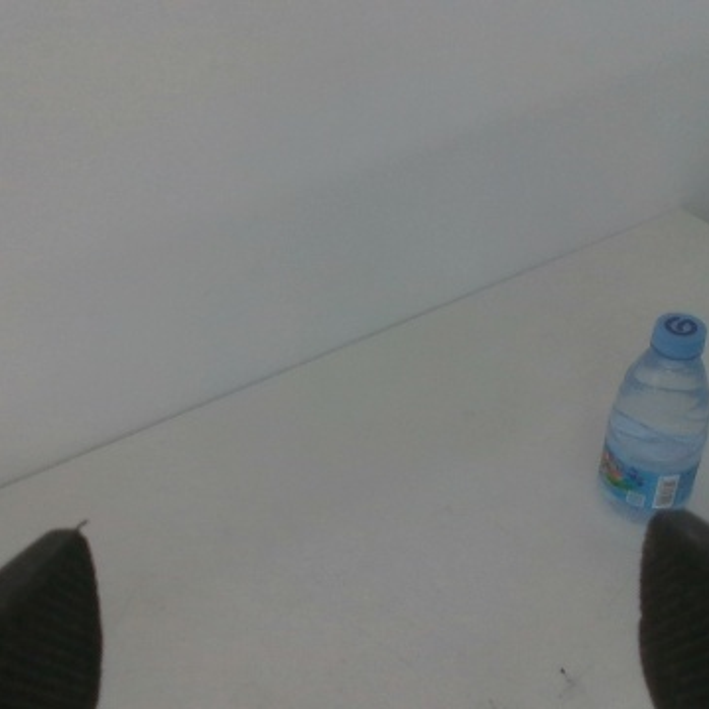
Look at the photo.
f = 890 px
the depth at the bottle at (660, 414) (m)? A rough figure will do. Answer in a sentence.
Relative to the camera, the bottle at (660, 414) sits at a depth of 0.56 meters.

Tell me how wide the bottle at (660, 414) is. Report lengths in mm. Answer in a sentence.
Width-wise, the bottle at (660, 414) comes in at 60 millimeters.

